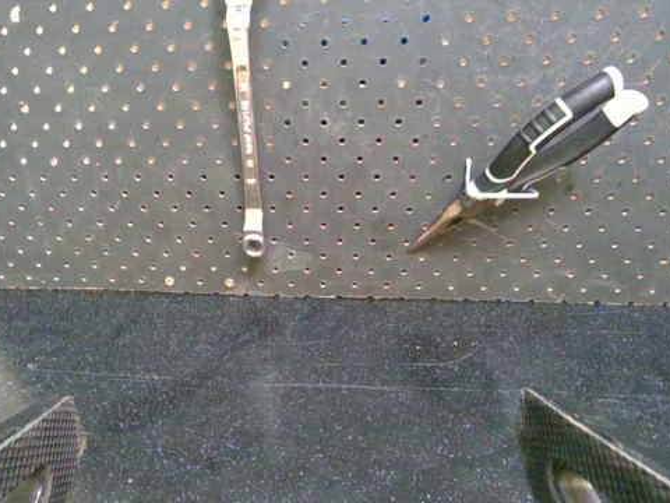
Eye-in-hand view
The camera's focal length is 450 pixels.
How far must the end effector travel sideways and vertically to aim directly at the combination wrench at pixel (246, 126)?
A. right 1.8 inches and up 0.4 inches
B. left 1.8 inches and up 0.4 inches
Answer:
B
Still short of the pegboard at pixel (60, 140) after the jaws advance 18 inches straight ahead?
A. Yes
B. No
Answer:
B
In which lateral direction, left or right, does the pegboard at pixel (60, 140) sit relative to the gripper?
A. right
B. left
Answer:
B
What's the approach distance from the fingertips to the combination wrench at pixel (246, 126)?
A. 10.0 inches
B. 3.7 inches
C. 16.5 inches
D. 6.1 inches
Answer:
A
